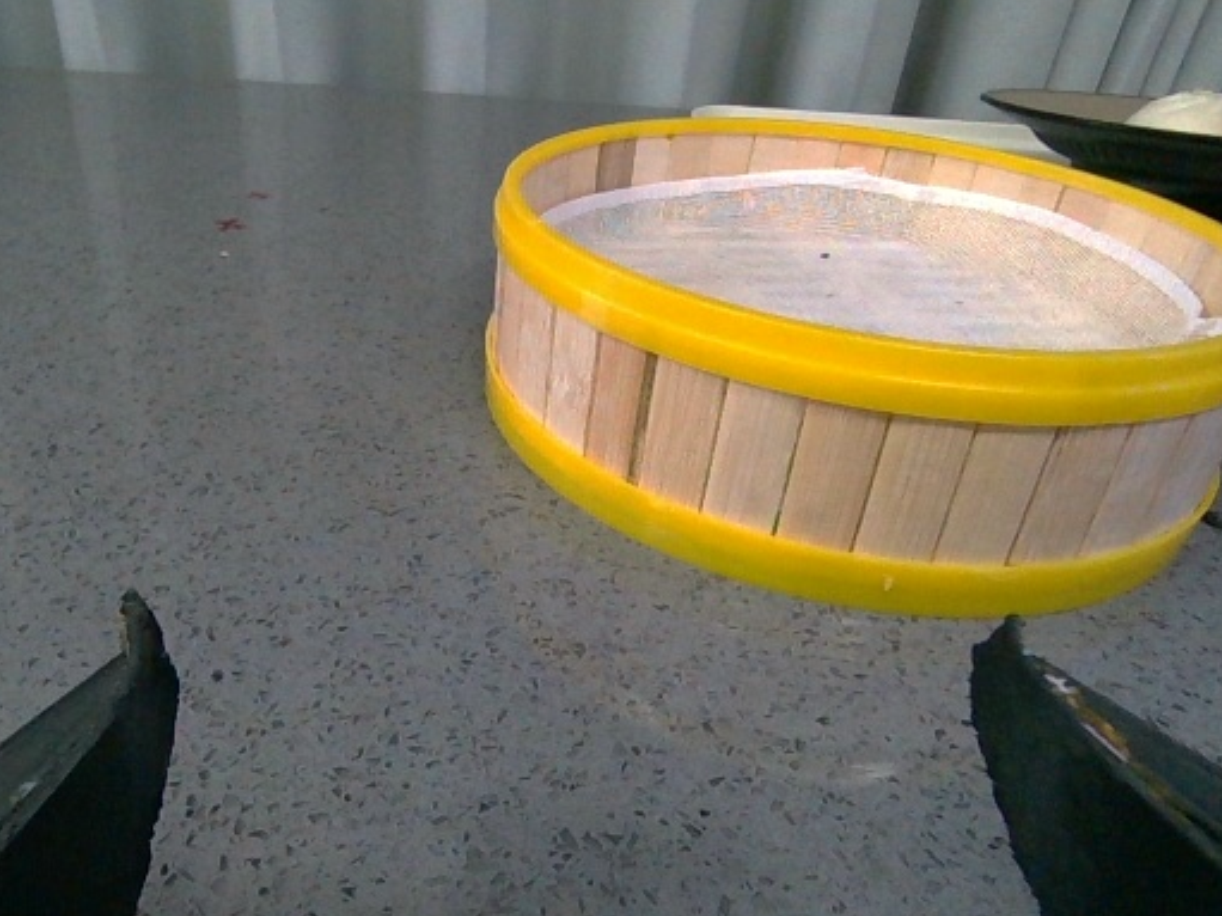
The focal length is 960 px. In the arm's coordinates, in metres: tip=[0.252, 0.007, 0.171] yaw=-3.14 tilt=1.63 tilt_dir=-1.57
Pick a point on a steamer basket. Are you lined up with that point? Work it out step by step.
Steamer basket: pixel (893, 474)
Spot straight below the gripper: below the image
Offset right in the image ≈ 0.083 m
Offset up in the image ≈ 0.106 m
Image right, in the arm's axes = (cos(yaw), sin(yaw)) = (cos(-3.14), sin(-3.14)) = (-1.000, -0.002)
Image up, in the arm's axes = (-sin(yaw), cos(yaw)) = (0.002, -1.000)
Move = offset right × image right + offset up × image up = 0.083 × (-1.000, -0.002) + 0.106 × (0.002, -1.000) = (-0.083, -0.106) m
Goal = tip + move = (0.252, 0.007) + (-0.083, -0.106) = (0.169, -0.099) m
Distance to move = √((-0.083)² + (-0.106)²) = 0.135 m
Lined up (within 0.02 m)? 0.135 ≥ 0.02, so no
